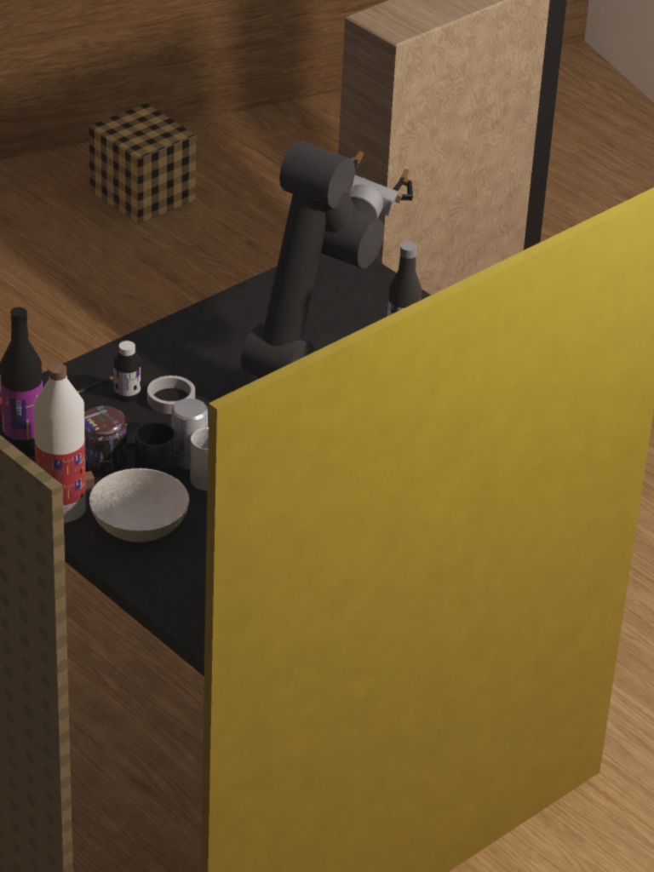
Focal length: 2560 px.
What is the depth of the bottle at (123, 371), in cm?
472.6
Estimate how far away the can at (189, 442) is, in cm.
479.5
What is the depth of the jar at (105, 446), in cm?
466.1
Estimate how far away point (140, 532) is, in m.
4.504
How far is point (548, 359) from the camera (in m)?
4.532
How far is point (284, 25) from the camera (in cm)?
748.3
